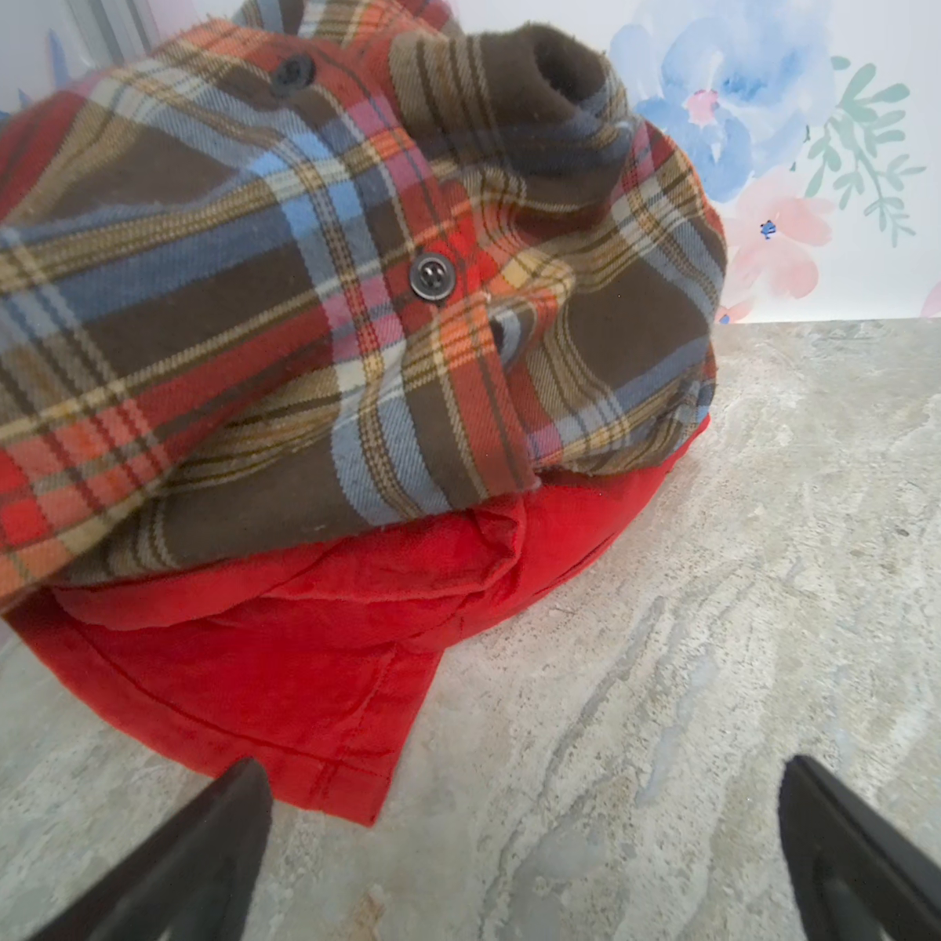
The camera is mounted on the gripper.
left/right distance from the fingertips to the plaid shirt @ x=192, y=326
left: 0.067 metres
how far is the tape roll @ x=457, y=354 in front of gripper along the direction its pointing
This photo doesn't show any tape roll.
